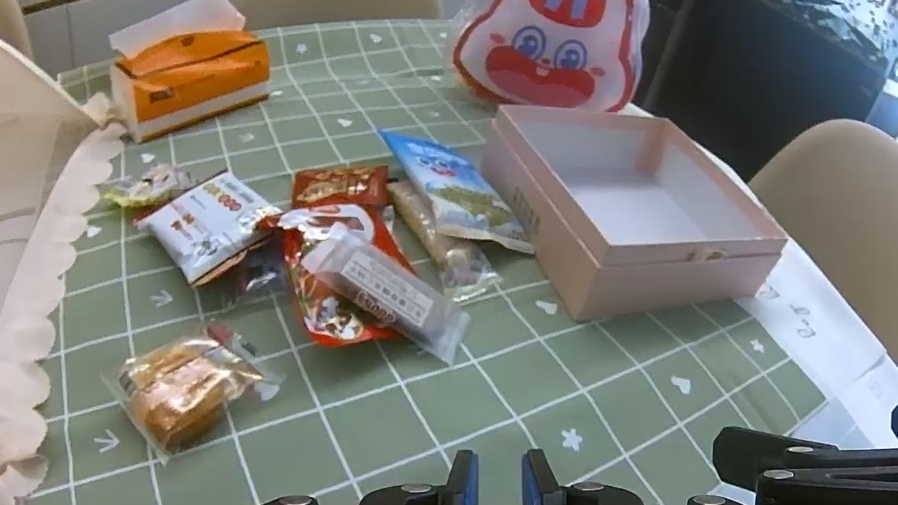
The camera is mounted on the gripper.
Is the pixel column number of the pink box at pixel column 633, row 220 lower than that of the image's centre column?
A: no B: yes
A
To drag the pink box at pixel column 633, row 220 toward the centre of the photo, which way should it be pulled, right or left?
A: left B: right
A
